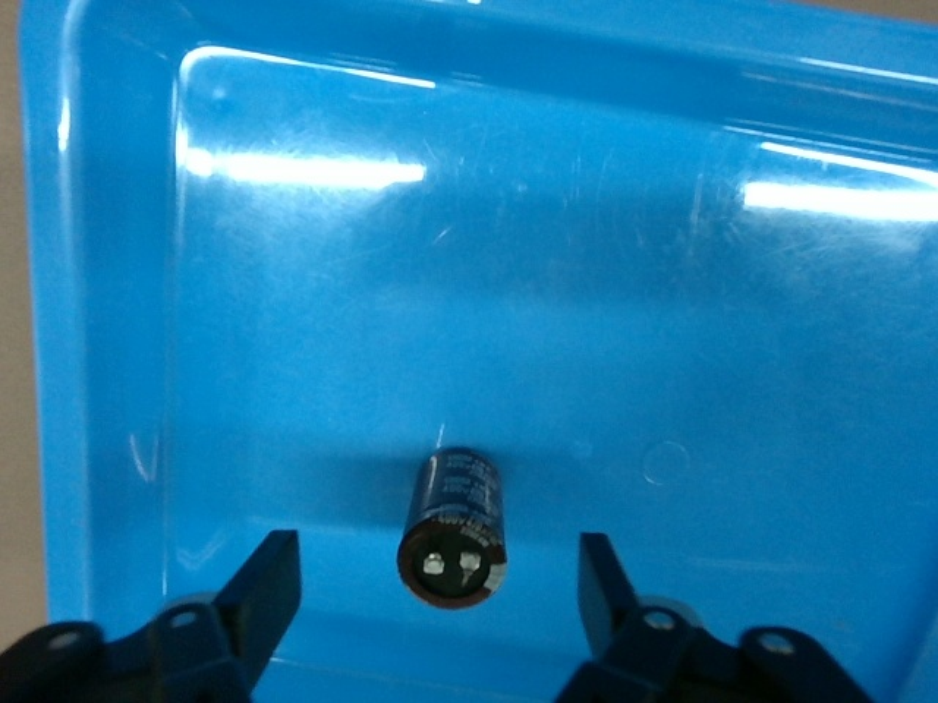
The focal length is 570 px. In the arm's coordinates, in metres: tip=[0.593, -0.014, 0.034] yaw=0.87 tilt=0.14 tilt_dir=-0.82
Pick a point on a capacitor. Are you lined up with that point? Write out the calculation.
Capacitor: at (456, 525)
Going straight down, the gripper lands at: (437, 572)
Error right in the image: about 0.007 m
Error up in the image: about 0.019 m
Image right, in the arm's axes = (cos(yaw), sin(yaw)) = (cos(0.87), sin(0.87)) = (0.645, 0.764)
Image up, in the arm's axes = (-sin(yaw), cos(yaw)) = (-0.764, 0.645)
Move = error right * image right + error up * image up = 0.007 * (0.645, 0.764) + 0.019 * (-0.764, 0.645) = (-0.010, 0.018) m
Goal = tip + move = (0.593, -0.014) + (-0.010, 0.018) = (0.583, 0.004) m
Length of the move = sqrt((-0.010)^2 + 0.018^2) = 0.021 m
Lined up (within 0.02 m)? 0.021 >= 0.02, so no
